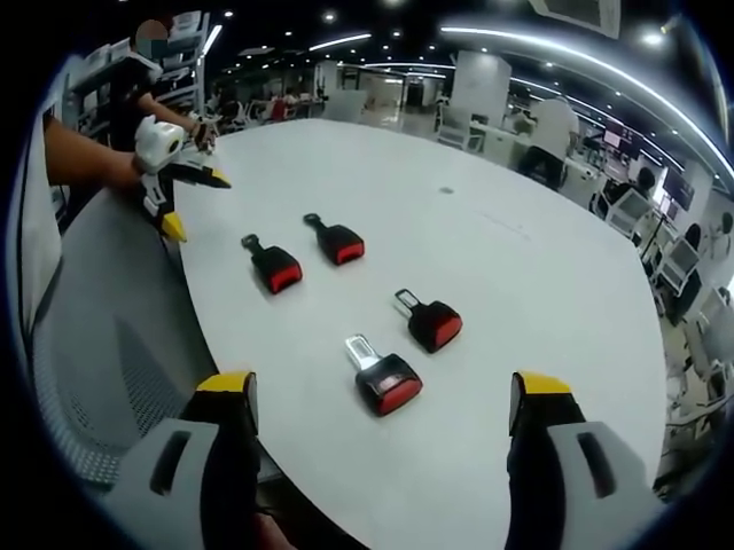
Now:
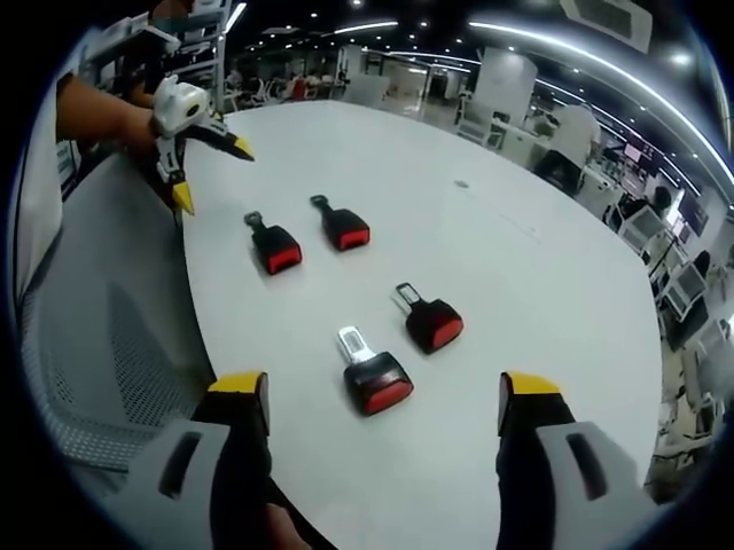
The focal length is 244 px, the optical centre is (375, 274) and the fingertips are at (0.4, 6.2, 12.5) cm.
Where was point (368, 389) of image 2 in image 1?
[380, 390]
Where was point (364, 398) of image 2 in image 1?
[377, 399]
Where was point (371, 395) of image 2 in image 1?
[383, 396]
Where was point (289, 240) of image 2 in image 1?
[288, 258]
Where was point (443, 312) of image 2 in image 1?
[442, 312]
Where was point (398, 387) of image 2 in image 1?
[408, 386]
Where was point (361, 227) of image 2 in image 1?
[355, 241]
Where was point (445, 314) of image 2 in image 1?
[444, 314]
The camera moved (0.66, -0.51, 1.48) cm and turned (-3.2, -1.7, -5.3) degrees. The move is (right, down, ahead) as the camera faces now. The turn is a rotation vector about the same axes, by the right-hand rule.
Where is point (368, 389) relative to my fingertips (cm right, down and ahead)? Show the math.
Match in image 1: (380, 390)
Lens distortion: small
Corrected for the turn = (380, 390) rotated by (3.2, 1.7, 5.3) degrees = (377, 374)
Disparity in y = 374 - 389 = -15 px
Pixels from centre = 374 - 274 = 100 px
Depth = (focal length * move down - pixels from centre * move ahead) / disparity = (244 * (-0.51) - 100 * 1.48) / (-15) = (-124.44 - 148) / (-15) = -272.44 / (-15) = 18.2 cm
Right of the camera ≈ -0.5 cm
Down from the camera ≈ 9.4 cm
From the fingertips = (right, down, depth) - fingertips = (-0.5, 9.4, 18.2) - (0.4, 6.2, 12.5) = (-0.9, 3.2, 5.7) cm
If I closed now, would that point be between the fingertips? no
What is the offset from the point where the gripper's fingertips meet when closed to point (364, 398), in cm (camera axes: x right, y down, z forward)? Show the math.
Match in image 1: (377, 399)
Lens distortion: small
Corrected for the turn = (377, 399) rotated by (3.2, 1.7, 5.3) degrees = (373, 382)
Disparity in y = 382 - 398 = -16 px
Pixels from centre = 382 - 274 = 108 px
Depth = (focal length * move down - pixels from centre * move ahead) / disparity = (244 * (-0.51) - 108 * 1.48) / (-16) = (-124.44 - 159.84) / (-16) = -284.28 / (-16) = 17.8 cm
Right of the camera ≈ -0.9 cm
Down from the camera ≈ 10.0 cm
From the fingertips = (right, down, depth) - fingertips = (-0.9, 10.0, 17.8) - (0.4, 6.2, 12.5) = (-1.3, 3.8, 5.3) cm
If I closed now, would that point be between the fingertips? no
